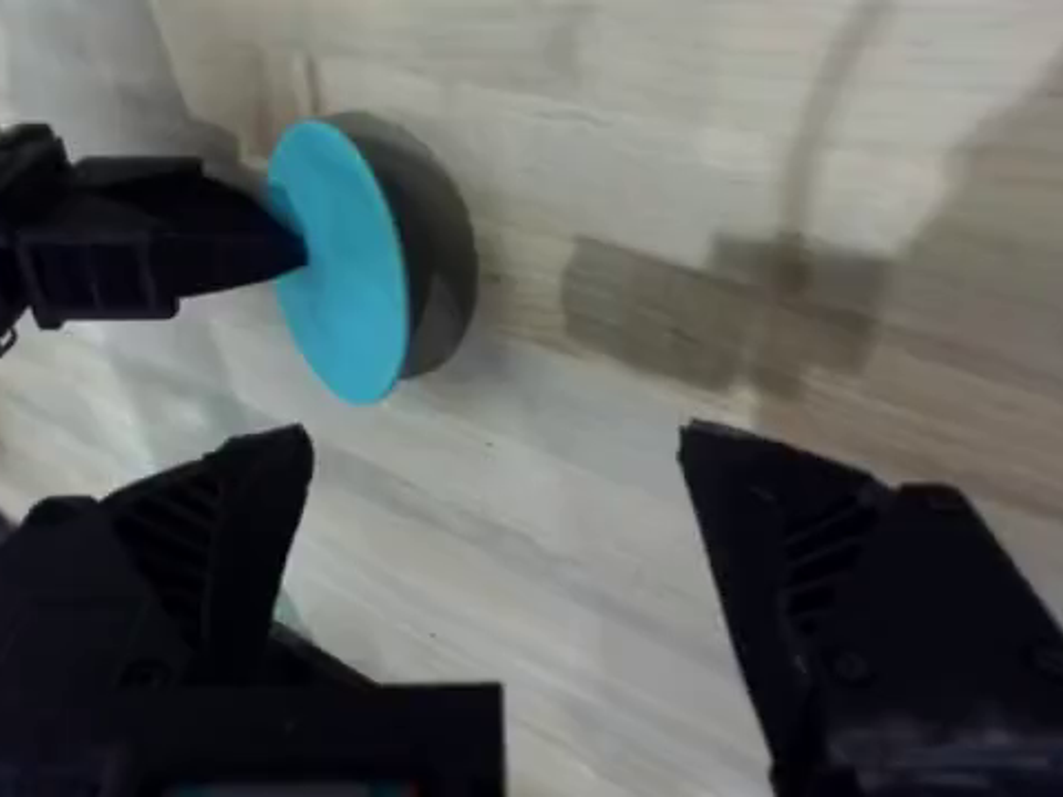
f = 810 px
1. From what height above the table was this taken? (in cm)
25.5 cm
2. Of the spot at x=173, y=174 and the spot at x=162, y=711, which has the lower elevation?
the spot at x=173, y=174
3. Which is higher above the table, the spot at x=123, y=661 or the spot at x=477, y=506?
the spot at x=123, y=661
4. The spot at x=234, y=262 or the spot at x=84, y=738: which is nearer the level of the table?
the spot at x=234, y=262
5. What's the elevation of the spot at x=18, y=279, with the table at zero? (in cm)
10.7 cm
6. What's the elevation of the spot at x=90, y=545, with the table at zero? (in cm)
21.0 cm
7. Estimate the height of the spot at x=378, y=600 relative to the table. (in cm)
0.0 cm
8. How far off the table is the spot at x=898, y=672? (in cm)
17.8 cm
